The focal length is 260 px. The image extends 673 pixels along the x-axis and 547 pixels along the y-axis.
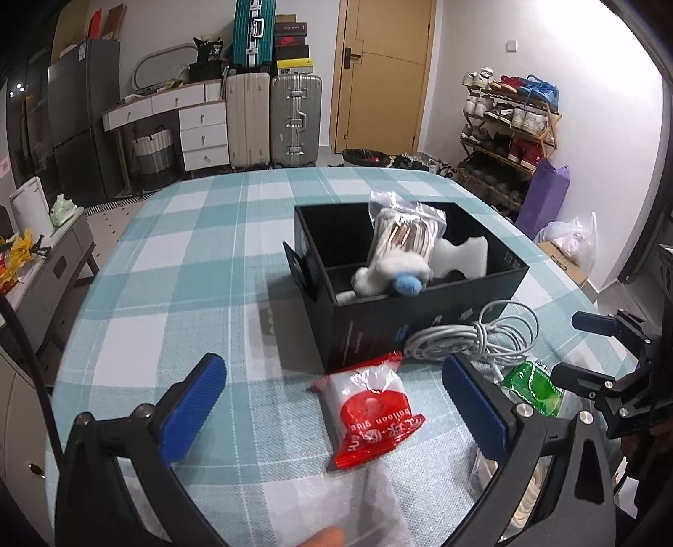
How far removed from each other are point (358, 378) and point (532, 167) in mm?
1520

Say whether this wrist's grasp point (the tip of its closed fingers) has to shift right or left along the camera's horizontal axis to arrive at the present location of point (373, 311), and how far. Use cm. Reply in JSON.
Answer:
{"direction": "right", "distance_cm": 2.1}

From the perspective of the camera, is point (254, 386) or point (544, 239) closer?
point (254, 386)

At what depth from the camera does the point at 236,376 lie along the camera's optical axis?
167 mm

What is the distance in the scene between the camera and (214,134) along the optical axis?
1.428 meters

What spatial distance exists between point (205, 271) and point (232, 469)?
19.6 centimetres

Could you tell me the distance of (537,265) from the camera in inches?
12.45

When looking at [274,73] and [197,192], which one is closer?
[197,192]

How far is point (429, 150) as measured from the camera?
2243mm

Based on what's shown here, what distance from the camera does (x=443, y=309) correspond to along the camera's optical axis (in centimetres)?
16.3

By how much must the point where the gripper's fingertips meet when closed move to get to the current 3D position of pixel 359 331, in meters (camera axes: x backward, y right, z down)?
(-0.018, 0.014, -0.005)

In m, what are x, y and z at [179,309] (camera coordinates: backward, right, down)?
(-0.207, -0.144, 0.027)

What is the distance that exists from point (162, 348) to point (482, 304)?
26.1 cm

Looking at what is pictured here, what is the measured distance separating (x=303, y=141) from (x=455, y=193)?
1458mm

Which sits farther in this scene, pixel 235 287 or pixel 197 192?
pixel 197 192

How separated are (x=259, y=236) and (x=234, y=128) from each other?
1.613m

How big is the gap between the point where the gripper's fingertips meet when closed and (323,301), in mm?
30

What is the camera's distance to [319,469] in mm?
124

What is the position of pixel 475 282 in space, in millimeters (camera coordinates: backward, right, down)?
(-156, 95, 2)

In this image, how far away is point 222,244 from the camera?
288 mm

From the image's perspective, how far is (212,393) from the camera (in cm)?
9.1

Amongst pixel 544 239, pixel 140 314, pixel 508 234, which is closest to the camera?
pixel 140 314

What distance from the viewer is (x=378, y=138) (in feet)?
7.257

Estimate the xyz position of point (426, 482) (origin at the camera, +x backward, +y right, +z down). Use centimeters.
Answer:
(-11.7, 5.7, 12.6)

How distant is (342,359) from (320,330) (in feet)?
0.079

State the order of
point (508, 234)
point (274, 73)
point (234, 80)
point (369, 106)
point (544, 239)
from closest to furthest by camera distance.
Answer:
point (508, 234)
point (544, 239)
point (234, 80)
point (274, 73)
point (369, 106)

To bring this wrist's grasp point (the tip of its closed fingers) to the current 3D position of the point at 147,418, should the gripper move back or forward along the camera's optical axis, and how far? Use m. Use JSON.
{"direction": "back", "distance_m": 0.075}
